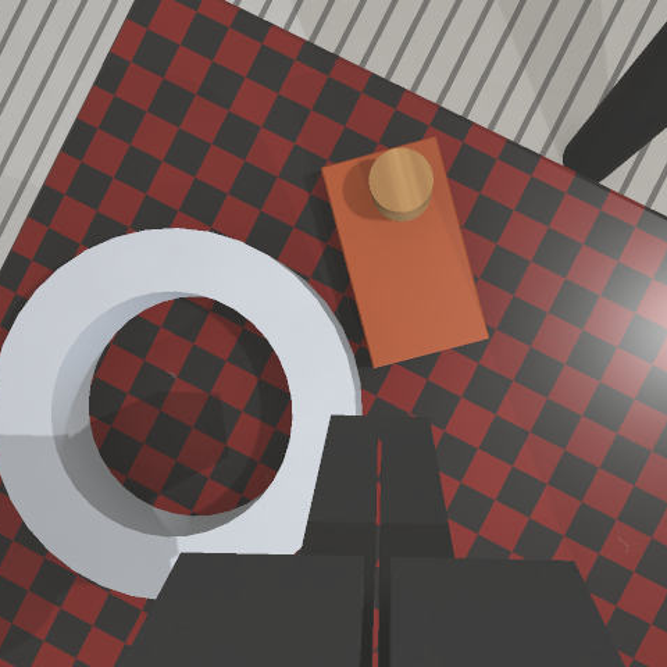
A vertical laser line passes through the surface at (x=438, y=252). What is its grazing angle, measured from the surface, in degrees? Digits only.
90
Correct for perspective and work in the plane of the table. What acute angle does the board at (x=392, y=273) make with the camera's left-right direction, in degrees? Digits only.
75
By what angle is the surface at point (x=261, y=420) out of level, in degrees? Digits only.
0
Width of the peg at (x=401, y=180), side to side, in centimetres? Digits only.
2
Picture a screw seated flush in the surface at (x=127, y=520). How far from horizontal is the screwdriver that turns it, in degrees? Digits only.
1
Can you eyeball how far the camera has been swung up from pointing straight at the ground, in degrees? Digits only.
7
